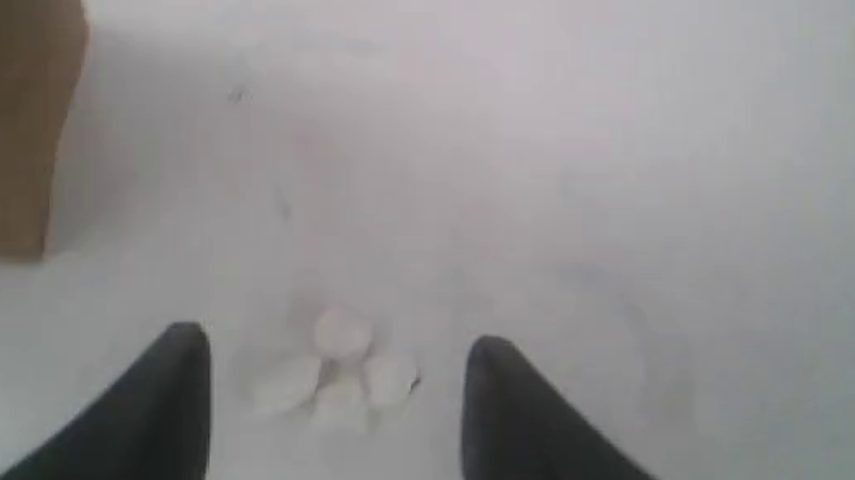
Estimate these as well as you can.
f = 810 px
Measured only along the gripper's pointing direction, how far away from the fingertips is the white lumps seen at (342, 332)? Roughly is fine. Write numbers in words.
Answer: twenty-two centimetres
